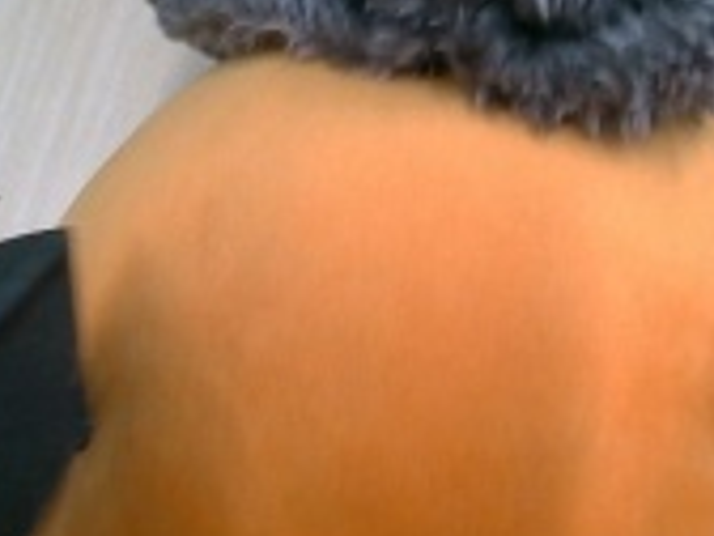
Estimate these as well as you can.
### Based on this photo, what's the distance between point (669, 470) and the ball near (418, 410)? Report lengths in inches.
Roughly 1.0 inches.

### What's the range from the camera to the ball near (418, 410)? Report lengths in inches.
Roughly 3.6 inches.

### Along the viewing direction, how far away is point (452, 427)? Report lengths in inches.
Roughly 3.5 inches.

